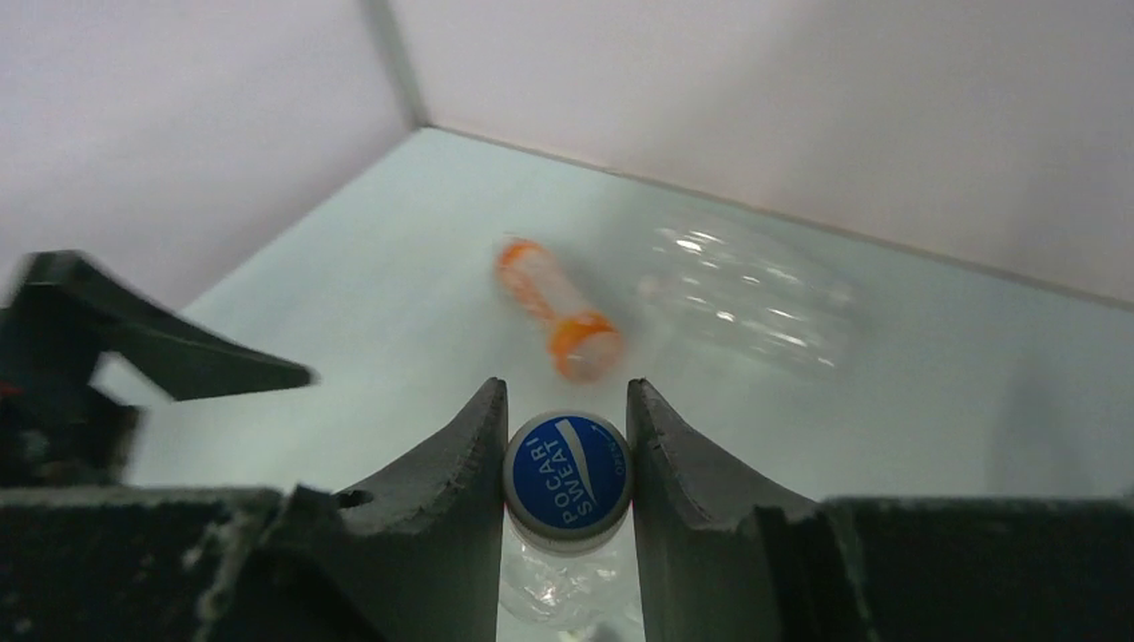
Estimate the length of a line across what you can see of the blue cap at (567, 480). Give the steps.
True span ~ 2.9 cm
Edges: (567, 412), (567, 551)
Span in the image = 551 - 412 = 139 px
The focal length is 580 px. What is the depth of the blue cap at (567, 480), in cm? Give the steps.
Distance = focal length * true span / span in the image = 580 * 2.9 / 139 = 12.1 cm
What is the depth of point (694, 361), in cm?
55.9
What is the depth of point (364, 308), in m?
0.681
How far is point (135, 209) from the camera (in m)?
0.691
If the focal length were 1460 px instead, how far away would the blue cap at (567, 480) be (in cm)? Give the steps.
Distance = focal length * true span / span in the image = 1460 * 2.9 / 139 = 30.5 cm
